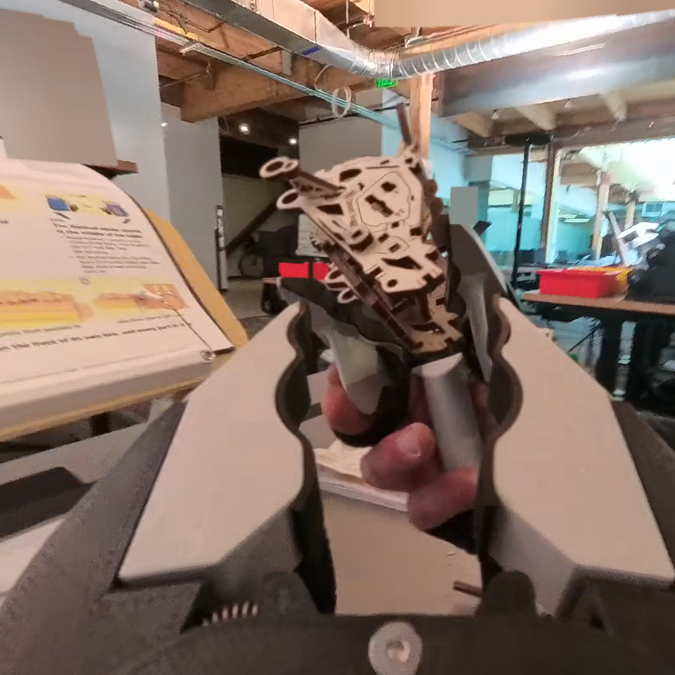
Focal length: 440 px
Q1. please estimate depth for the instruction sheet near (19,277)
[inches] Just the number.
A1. 15.5

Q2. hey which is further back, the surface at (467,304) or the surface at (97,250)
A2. surface at (97,250)

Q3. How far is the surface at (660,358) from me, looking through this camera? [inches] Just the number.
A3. 128.7

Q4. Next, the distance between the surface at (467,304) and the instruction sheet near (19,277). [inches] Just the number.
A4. 14.3

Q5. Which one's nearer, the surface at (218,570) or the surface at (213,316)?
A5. surface at (218,570)

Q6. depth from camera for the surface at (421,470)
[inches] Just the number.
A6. 8.9

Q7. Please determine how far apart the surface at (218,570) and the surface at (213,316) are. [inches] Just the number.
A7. 17.4

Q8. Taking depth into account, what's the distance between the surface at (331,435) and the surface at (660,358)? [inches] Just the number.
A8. 148.3

